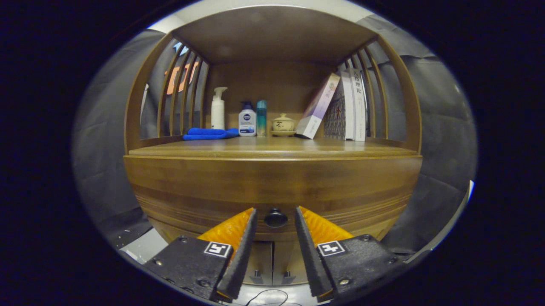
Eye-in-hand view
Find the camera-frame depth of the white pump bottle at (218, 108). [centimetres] Depth: 47.7 centimetres.
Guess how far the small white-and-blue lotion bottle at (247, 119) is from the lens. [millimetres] Its depth is about 511 millimetres.
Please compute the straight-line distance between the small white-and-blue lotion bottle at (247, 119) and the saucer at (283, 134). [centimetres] Looks like 16.0 centimetres.
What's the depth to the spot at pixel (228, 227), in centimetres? Approximately 9.4 centimetres.
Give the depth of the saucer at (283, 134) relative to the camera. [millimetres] Approximately 477 millimetres.
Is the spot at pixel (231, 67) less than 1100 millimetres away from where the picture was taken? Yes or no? yes
